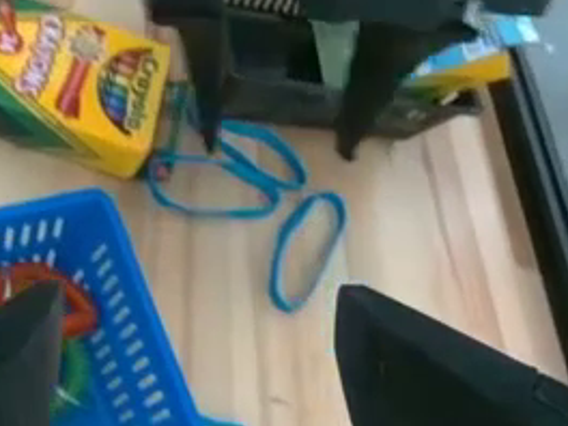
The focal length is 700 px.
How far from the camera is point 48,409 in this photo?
9.2 centimetres

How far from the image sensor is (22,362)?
7.8cm

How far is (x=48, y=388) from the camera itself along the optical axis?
9.1 cm

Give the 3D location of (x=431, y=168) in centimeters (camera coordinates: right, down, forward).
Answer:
(8.8, -2.8, 45.6)

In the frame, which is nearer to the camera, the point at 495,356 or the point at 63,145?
the point at 495,356

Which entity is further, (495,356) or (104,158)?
(104,158)

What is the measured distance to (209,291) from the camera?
34.5 centimetres

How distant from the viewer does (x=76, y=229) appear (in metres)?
0.283

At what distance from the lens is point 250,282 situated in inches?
14.09

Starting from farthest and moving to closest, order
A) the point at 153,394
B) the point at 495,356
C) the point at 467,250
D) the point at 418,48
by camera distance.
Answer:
the point at 467,250, the point at 418,48, the point at 153,394, the point at 495,356

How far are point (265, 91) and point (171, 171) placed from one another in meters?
0.066

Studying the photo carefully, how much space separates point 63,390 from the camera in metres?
0.272

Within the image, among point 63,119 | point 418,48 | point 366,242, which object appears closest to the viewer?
point 418,48

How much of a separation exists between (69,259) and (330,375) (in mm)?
141

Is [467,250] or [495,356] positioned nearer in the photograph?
[495,356]

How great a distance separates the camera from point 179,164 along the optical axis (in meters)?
0.371

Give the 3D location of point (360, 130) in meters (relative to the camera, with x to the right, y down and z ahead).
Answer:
(0.033, -0.038, 0.329)

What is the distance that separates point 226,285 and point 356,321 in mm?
253

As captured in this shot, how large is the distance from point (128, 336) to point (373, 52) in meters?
0.159

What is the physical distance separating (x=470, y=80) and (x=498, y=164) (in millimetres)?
99

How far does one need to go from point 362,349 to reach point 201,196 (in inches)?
10.80

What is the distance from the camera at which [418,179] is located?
446 mm

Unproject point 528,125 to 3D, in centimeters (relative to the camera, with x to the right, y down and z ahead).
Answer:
(15.3, -5.7, 48.4)
